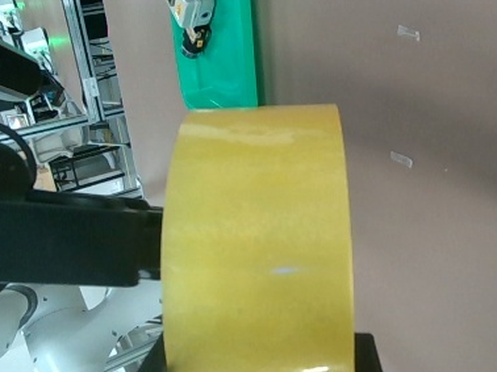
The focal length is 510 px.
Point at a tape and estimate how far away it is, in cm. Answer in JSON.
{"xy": [255, 245], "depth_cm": 13.2}
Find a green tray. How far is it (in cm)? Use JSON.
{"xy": [217, 79], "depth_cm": 85.0}
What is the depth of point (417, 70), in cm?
47.0
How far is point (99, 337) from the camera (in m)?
0.894
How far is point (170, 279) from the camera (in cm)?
13.2
